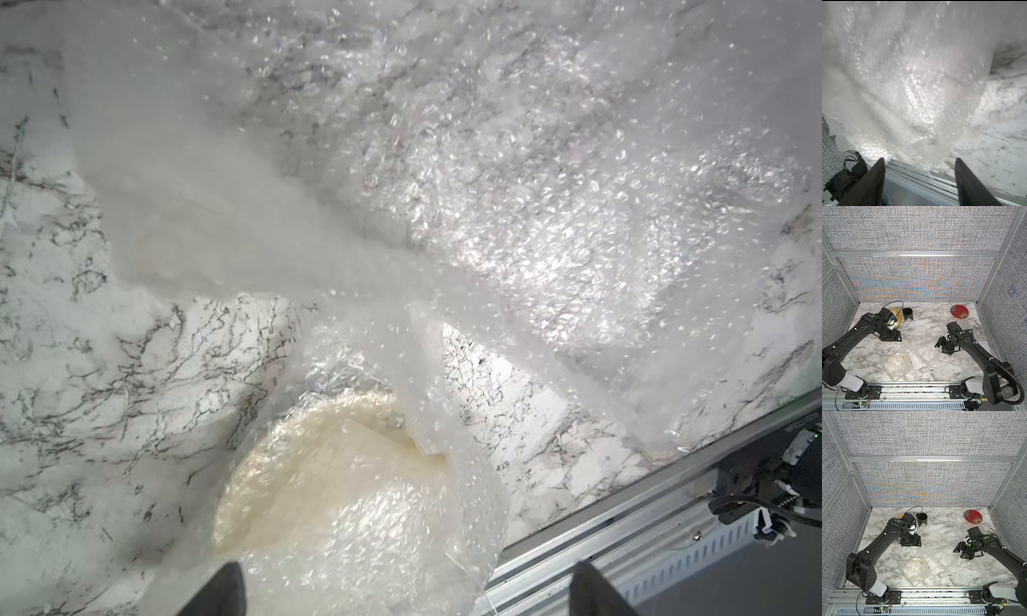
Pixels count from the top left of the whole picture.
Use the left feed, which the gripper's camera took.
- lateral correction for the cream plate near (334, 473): left
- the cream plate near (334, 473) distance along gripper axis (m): 0.107
